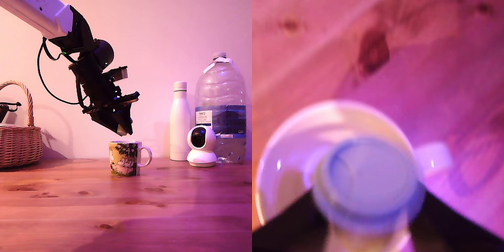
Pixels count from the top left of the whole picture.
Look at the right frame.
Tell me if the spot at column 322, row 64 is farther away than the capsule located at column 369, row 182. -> Yes.
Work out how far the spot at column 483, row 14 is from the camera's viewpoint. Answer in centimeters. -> It's 28.0 cm away.
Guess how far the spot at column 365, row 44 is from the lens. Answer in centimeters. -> 25.4 cm or so.
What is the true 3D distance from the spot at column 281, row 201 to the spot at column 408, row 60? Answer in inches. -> It comes to 6.1 in.
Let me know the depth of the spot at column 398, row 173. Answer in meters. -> The camera is 0.087 m from the spot at column 398, row 173.
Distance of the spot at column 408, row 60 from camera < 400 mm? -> Yes.
